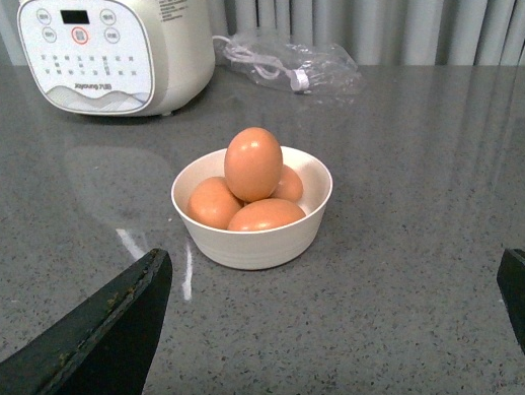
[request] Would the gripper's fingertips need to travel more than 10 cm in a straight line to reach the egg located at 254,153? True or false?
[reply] true
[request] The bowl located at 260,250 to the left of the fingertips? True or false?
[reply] true
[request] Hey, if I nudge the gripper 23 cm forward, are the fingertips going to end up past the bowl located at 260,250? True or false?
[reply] true
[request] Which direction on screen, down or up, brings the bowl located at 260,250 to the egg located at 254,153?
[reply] up
